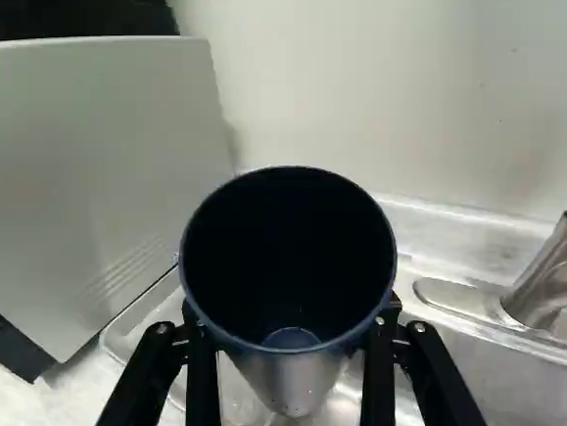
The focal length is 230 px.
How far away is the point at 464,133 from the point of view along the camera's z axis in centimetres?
31.5

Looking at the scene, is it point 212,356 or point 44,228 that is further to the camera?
point 44,228

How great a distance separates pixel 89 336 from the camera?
0.909 ft

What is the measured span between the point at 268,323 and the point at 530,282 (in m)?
0.32

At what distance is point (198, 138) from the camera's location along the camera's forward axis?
14.23 inches

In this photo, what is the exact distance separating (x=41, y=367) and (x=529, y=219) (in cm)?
63.5

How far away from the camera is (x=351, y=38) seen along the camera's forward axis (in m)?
0.32

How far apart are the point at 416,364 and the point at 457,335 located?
0.27 m

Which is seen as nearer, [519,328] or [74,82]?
[74,82]

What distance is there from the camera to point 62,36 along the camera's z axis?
220 millimetres

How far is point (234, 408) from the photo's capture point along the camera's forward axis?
0.23 m

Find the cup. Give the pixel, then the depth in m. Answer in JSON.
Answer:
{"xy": [290, 241], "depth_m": 0.152}

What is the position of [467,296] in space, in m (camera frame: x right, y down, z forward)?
(0.265, 0.120, 0.323)

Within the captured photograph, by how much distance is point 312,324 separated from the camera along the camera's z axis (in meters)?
0.20

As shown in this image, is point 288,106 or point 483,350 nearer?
point 483,350

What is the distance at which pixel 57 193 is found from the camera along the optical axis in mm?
222

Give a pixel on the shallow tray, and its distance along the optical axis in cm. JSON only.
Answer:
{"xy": [131, 330], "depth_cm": 30.8}

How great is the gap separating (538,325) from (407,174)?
25.4 centimetres

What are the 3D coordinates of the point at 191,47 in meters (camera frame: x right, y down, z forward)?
(-0.123, -0.221, 0.319)
